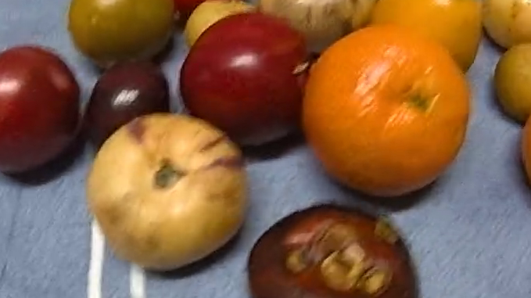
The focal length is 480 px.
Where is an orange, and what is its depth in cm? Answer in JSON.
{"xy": [387, 105], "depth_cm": 11.3}
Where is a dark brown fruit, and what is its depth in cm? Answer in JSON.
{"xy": [331, 275], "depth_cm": 10.8}
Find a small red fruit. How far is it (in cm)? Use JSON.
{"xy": [23, 98], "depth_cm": 12.1}
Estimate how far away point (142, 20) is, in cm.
15.0
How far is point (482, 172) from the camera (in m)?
0.146
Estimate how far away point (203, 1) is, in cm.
16.4
